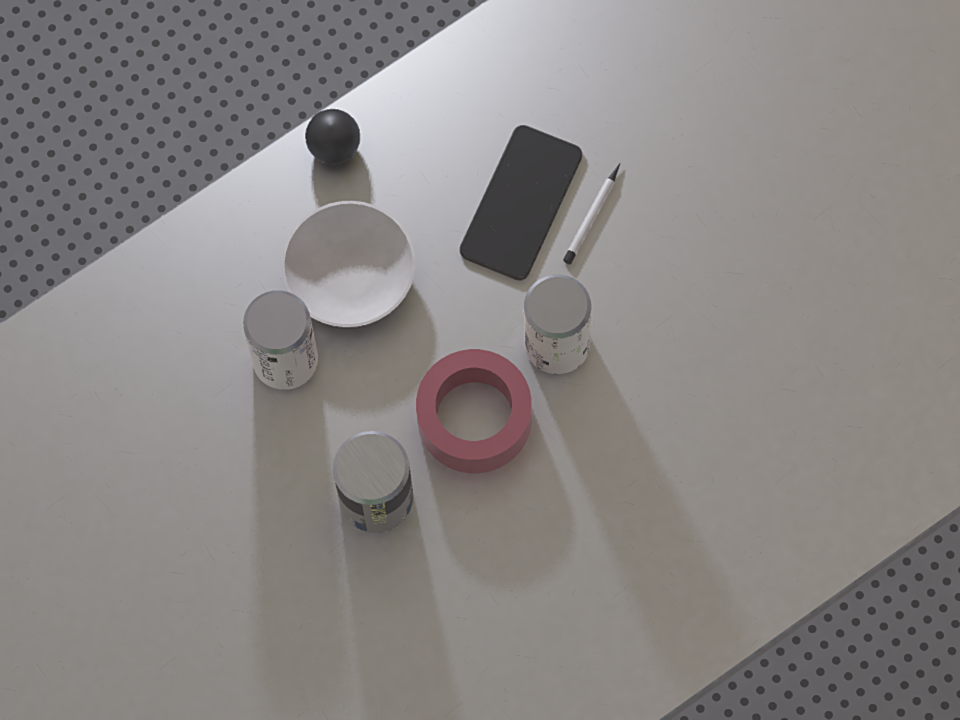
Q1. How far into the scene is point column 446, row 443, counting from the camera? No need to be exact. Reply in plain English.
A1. Depth: 349 cm.

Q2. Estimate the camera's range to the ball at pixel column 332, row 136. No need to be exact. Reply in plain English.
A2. 359 cm.

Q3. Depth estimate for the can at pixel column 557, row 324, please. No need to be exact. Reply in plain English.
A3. The camera is 345 cm from the can at pixel column 557, row 324.

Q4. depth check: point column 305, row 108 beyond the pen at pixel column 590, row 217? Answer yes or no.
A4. Yes.

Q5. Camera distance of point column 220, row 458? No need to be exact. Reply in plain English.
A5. 354 cm or so.

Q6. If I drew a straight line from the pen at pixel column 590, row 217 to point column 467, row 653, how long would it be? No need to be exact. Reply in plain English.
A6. Best guess: 47 cm.

